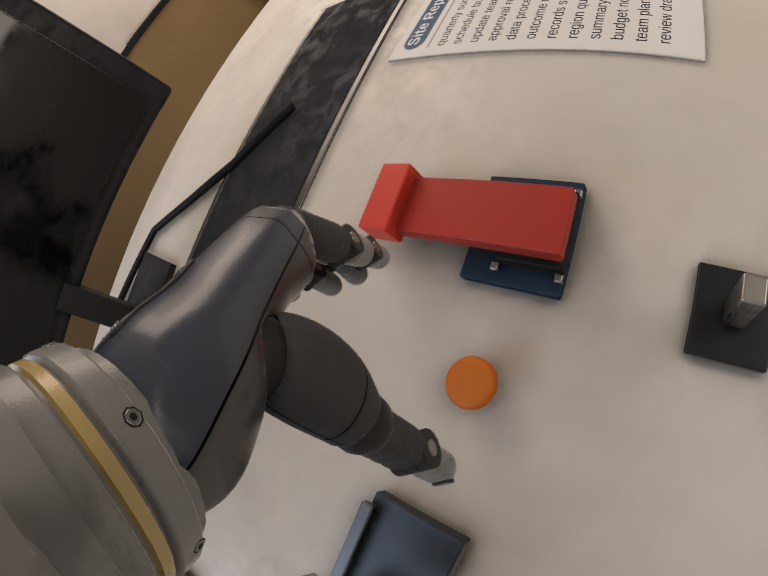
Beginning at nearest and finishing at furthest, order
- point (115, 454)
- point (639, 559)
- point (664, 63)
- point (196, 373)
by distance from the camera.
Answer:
point (115, 454) → point (196, 373) → point (639, 559) → point (664, 63)

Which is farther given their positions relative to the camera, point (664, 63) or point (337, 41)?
point (337, 41)

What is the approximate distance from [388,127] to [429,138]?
6.6cm

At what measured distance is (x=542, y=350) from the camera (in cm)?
25.1

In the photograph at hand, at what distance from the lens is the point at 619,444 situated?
201mm

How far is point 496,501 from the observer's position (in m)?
0.233

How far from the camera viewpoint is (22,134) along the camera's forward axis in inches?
16.38

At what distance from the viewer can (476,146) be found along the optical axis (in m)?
0.340

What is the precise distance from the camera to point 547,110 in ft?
1.007

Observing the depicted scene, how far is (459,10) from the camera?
420mm

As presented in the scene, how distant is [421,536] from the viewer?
240 mm

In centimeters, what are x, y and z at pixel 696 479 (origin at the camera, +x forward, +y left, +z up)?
(16.4, -18.5, -11.3)

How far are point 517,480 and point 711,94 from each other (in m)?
0.336

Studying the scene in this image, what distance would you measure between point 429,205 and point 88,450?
0.282 meters

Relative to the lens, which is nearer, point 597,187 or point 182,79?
point 597,187

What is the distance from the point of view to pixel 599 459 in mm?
205

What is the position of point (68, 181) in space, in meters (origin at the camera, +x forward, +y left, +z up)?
(0.501, 0.528, 0.178)

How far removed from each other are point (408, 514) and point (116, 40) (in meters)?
2.337

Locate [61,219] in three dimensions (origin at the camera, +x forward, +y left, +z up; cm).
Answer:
(50.5, 54.1, 11.5)

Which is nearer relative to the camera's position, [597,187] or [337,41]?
[597,187]

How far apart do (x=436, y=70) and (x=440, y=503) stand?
0.434 meters

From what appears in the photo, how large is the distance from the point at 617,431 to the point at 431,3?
56.1 centimetres

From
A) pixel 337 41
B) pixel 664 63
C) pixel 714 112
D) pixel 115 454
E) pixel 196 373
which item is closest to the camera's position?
pixel 115 454
